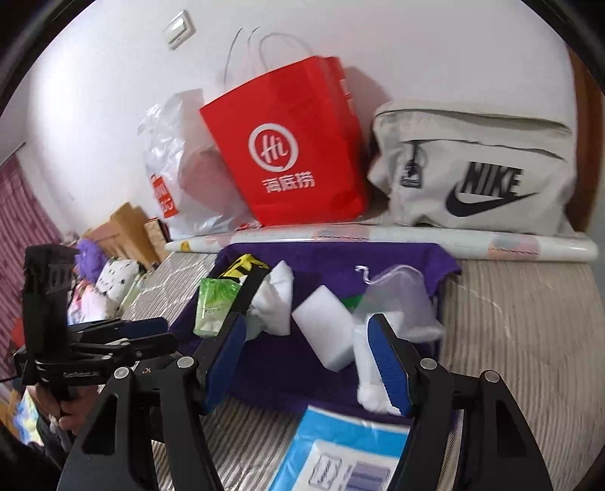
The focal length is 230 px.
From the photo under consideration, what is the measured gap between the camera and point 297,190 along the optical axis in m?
0.380

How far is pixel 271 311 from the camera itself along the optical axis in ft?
0.857

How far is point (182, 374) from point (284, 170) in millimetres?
343

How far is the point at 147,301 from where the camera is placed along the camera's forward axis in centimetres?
43.1

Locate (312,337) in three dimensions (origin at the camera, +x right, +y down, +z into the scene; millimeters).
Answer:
(5, 80, 222)

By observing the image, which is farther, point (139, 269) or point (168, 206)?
point (139, 269)

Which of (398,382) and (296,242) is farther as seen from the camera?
(296,242)

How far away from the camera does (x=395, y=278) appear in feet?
0.819

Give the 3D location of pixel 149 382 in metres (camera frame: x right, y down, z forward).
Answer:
(-0.060, 0.048, 0.064)

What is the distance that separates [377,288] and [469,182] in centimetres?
17.9

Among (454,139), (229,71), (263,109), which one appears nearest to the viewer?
(454,139)

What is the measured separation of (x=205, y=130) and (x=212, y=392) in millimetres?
459

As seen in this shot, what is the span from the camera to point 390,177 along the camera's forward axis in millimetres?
312

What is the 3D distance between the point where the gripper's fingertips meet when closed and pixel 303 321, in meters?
0.115

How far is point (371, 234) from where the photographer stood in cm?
30.0

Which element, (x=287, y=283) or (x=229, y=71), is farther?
(x=229, y=71)

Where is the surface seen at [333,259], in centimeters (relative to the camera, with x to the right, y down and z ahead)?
(3.5, 0.3, 31.5)

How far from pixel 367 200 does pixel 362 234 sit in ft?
0.328

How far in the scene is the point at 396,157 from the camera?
0.290 m

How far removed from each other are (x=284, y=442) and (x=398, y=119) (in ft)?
1.334

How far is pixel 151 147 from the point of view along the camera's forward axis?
367mm

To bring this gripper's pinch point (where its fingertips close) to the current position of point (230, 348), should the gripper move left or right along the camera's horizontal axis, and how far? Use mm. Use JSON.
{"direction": "left", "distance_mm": 35}

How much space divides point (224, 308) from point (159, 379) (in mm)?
203

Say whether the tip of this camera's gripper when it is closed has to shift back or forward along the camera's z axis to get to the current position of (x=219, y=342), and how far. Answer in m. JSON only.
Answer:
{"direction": "back", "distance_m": 0.042}

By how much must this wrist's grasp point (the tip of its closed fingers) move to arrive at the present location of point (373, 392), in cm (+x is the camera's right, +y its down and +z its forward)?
(5.2, 7.3, 2.9)

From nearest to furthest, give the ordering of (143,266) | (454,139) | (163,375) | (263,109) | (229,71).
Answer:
(163,375) < (454,139) < (263,109) < (229,71) < (143,266)

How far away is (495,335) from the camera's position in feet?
0.585
